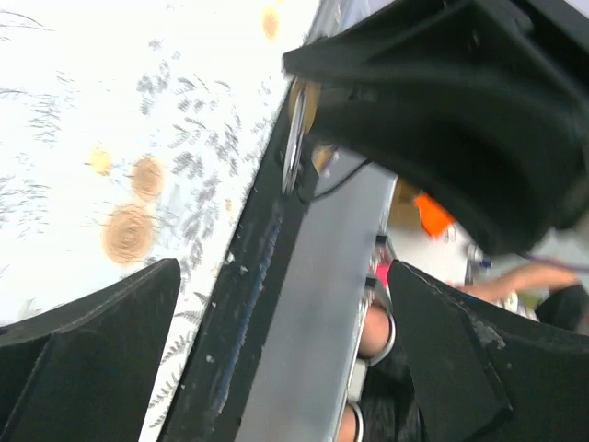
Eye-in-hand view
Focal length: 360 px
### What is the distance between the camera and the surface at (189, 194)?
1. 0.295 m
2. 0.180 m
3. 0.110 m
1

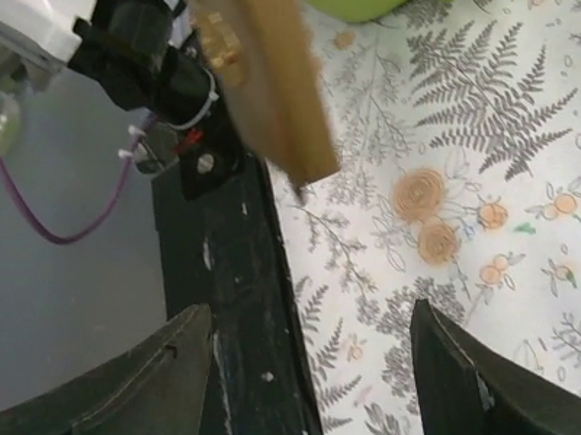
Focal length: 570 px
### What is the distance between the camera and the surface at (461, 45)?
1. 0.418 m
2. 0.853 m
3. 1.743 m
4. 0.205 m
1

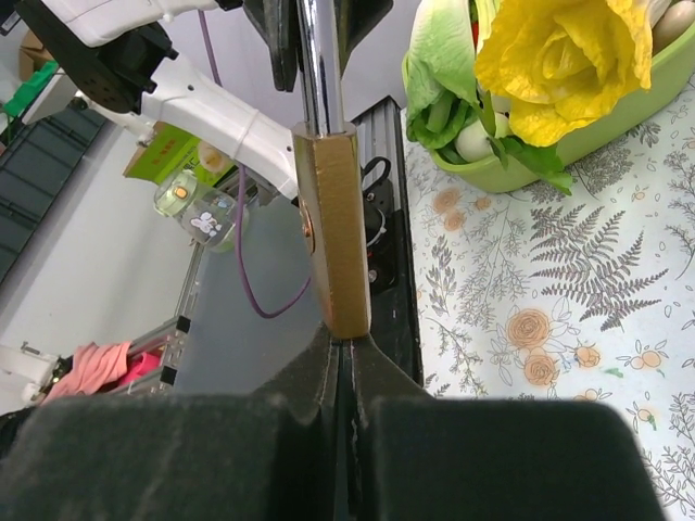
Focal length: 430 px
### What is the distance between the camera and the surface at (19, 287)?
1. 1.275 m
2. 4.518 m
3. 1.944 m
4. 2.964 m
3

